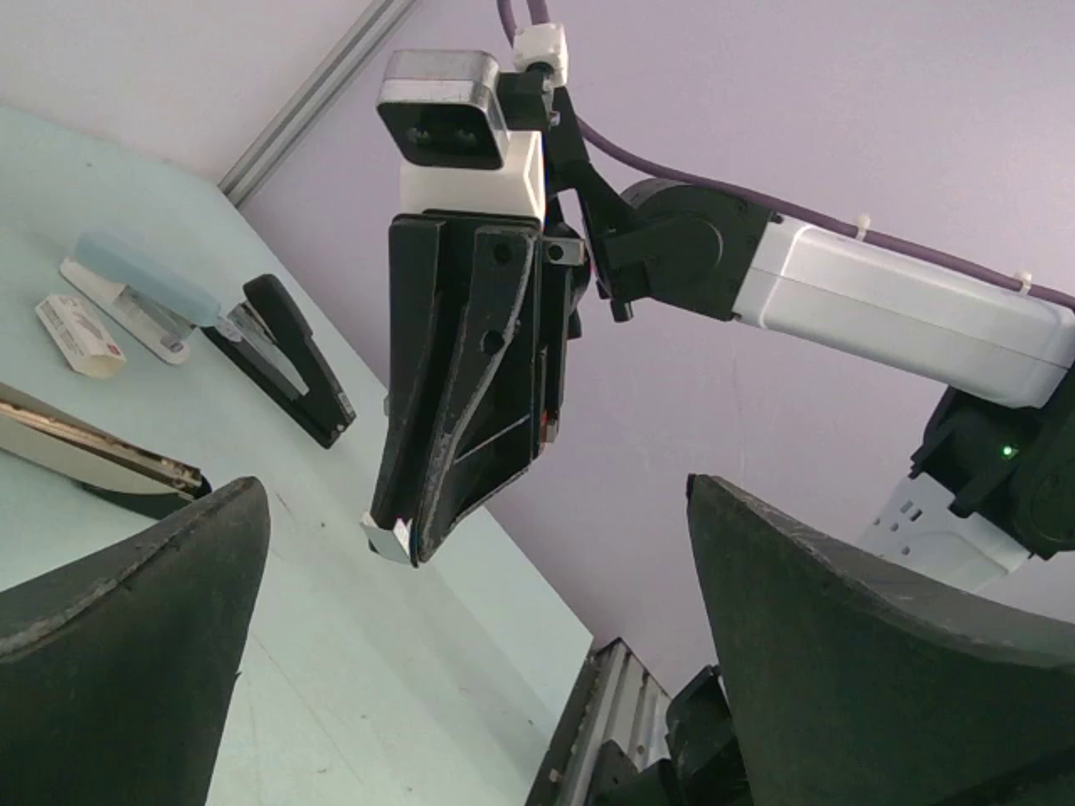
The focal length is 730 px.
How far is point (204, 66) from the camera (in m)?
0.740
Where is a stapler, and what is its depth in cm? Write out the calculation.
Location: (259, 335)
Endpoints: (239, 304), (352, 418)
Apparent size = √((352 - 239)² + (418 - 304)²) = 161 px
Physical size ≈ 13.4 cm
Distance = focal length × physical size / apparent size = 730 × 13.4 / 161 = 60.8 cm
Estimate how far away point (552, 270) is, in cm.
28.8
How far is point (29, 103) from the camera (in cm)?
63.6
